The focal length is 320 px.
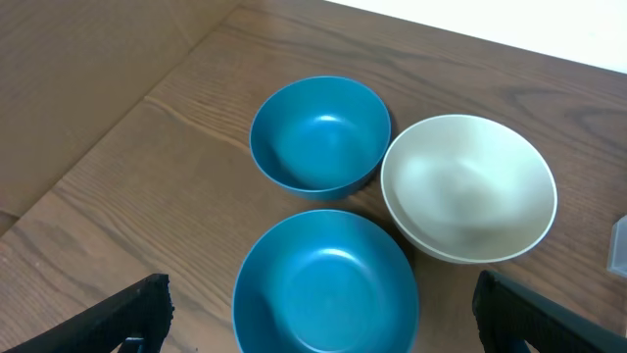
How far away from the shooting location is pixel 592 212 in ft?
1.163

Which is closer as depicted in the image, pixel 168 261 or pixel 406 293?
pixel 406 293

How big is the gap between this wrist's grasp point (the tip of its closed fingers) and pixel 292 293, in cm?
26.8

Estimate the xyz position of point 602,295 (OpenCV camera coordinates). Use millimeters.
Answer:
(285, 118, 314)

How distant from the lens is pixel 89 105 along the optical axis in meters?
0.470

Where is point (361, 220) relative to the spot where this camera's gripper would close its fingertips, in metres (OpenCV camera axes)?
(0.046, 0.009, 0.224)

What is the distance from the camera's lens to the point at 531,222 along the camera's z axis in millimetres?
312

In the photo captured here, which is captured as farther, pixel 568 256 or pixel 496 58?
pixel 496 58

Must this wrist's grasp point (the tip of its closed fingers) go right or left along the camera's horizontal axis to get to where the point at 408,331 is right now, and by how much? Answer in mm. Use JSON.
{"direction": "right", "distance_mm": 80}

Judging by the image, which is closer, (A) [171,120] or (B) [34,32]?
(B) [34,32]

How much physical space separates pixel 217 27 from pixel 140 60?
6.61 inches

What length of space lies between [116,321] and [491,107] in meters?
0.487

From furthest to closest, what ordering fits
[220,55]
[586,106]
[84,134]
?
1. [220,55]
2. [84,134]
3. [586,106]

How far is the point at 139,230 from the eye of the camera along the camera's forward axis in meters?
0.412

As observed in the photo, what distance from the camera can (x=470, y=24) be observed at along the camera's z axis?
0.499m

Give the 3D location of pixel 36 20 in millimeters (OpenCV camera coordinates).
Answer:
(-339, -191, 383)

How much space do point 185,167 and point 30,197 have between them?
0.226 meters

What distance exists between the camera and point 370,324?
1.054ft

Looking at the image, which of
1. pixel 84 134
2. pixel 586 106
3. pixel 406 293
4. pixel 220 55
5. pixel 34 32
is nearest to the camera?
pixel 406 293

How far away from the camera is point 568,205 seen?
36.2cm

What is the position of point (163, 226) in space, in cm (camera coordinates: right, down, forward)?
(-19.9, 6.3, 41.1)

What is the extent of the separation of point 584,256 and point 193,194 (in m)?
0.464

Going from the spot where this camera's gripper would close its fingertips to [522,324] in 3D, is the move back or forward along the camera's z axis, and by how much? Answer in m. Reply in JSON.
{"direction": "back", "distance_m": 0.022}

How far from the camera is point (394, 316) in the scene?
12.09 inches

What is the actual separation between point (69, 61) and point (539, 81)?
0.655 metres

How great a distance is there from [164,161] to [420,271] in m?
0.379

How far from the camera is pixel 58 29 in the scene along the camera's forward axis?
40.4 cm
